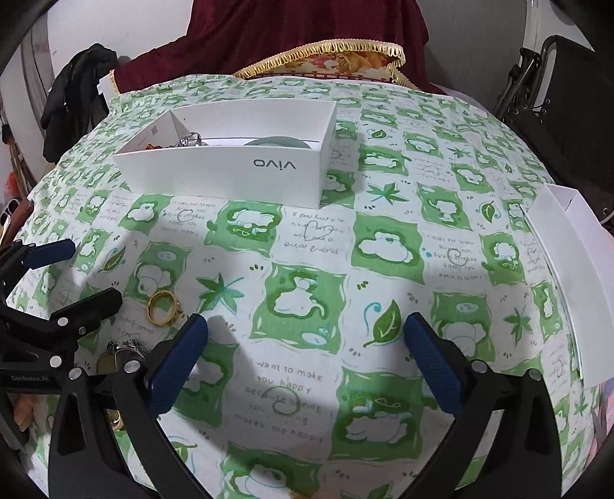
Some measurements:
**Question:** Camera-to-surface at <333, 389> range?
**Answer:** 9.1cm

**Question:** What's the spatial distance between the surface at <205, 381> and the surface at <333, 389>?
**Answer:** 5.9cm

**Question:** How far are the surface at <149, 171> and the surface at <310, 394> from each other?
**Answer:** 18.9cm

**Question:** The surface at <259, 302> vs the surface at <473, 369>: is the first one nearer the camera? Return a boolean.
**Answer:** False

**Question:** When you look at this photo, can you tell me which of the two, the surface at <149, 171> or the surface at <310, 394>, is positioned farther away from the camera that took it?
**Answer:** The surface at <149, 171>

